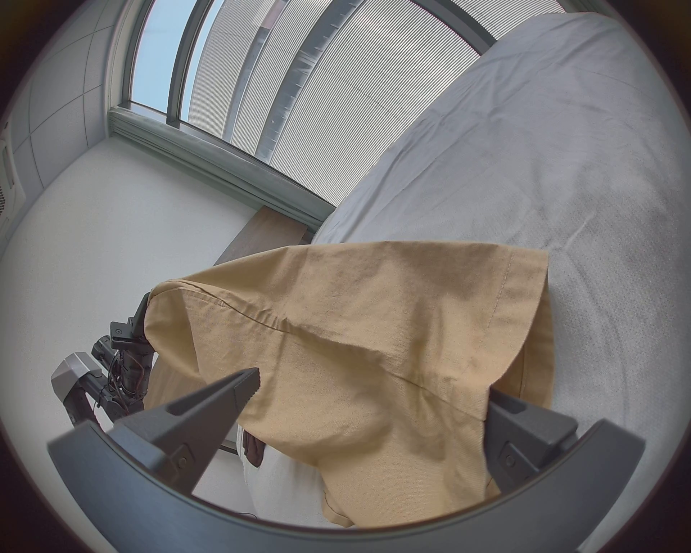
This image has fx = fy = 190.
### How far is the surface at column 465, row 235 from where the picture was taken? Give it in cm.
It's about 18 centimetres away.

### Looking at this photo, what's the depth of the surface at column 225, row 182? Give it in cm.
117 centimetres or so.

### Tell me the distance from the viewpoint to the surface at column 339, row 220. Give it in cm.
That's 88 centimetres.

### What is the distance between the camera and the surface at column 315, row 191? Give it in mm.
Roughly 1293 millimetres.

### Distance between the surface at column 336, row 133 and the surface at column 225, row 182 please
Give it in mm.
It comes to 895 millimetres.

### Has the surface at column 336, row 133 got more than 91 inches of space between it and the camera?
no

